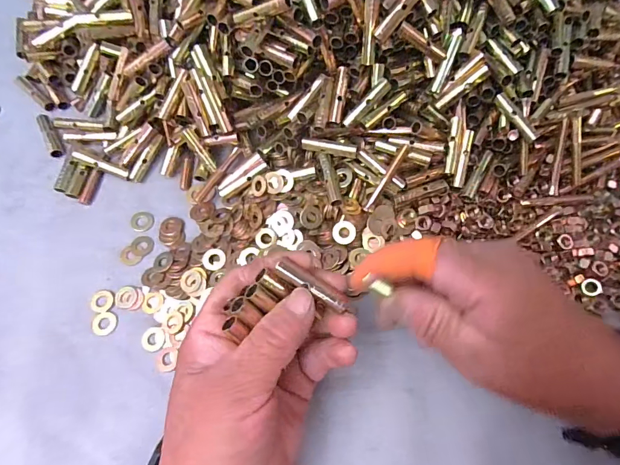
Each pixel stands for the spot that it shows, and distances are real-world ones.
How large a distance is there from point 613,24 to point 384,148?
22.0 cm

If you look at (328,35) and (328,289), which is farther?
(328,35)

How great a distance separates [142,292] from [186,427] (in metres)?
0.139

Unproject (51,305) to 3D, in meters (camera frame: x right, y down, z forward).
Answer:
(-0.183, 0.052, 0.299)

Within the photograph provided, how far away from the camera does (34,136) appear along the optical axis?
1.179ft

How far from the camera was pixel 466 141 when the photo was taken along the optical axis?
287mm

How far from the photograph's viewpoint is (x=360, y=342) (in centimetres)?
27.1

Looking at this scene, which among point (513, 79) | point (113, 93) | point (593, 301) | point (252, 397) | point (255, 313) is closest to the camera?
point (252, 397)

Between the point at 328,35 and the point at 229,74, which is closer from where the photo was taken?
the point at 328,35

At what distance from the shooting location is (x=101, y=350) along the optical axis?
28.5 centimetres

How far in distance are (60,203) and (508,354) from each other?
339 mm

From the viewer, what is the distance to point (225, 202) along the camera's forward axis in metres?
0.323

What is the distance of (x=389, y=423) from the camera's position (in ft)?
0.830

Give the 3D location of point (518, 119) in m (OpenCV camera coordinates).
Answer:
(0.153, -0.083, 0.276)

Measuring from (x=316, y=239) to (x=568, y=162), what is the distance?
0.661 feet

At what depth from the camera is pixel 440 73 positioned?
284mm

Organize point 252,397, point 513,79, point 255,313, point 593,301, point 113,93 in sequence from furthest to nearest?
point 113,93, point 513,79, point 593,301, point 255,313, point 252,397

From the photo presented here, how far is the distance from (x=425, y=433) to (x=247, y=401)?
0.136 metres

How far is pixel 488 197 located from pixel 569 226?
2.53 inches

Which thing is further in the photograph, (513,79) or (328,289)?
(513,79)

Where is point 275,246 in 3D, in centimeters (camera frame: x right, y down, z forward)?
(-2.4, 1.0, 29.5)

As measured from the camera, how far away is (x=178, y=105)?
1.058 feet

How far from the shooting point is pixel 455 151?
28.8 centimetres
